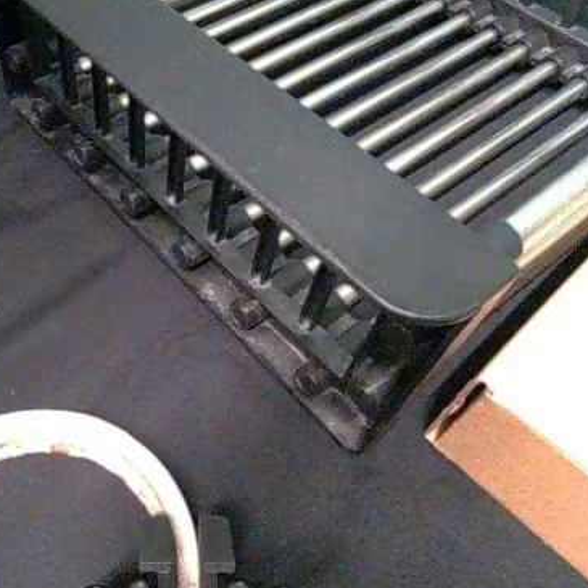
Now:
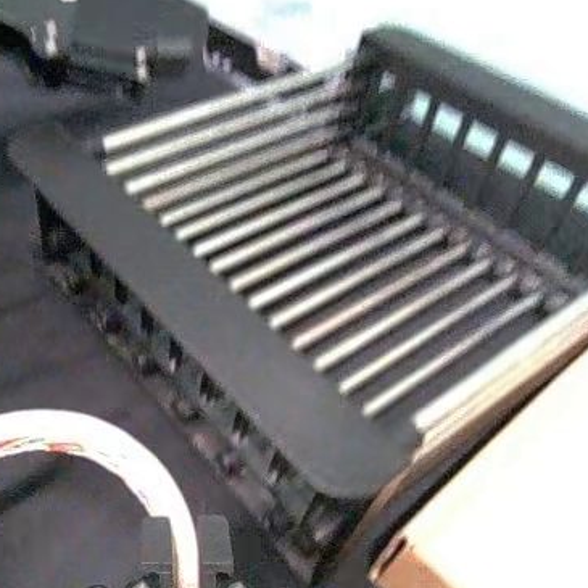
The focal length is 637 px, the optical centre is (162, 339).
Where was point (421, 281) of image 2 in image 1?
[469, 93]
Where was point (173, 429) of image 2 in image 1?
[176, 277]
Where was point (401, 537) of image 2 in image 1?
[476, 383]
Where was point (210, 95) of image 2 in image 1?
out of view
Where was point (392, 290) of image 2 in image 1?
[436, 104]
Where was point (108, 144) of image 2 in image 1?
out of view
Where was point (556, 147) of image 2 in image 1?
out of view
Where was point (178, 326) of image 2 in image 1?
[178, 116]
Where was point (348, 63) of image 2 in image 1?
out of view
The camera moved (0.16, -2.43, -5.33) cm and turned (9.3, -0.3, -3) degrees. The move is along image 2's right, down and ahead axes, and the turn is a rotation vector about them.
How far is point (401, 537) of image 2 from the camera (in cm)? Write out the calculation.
In image 1: (476, 383)
Lens distortion: small
With the camera's turn undone = (476, 383) rotated by (-9.3, 0.3, 3) degrees = (483, 506)
Parallax in x = 483 − 401 = 82 px
Pixels from centre = 483 − 162 = 321 px
Depth = (focal length × move right − pixels from centre × move ahead) / parallax = (637 × 0.16 − 321 × (-5.33)) / 82 = (101.92 − (-1710.93)) / 82 = 1812.85 / 82 = 22.1 cm
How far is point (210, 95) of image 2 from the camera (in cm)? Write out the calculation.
In image 1: out of view, so can't triangulate
Depth by eye ≈ 49.9 cm
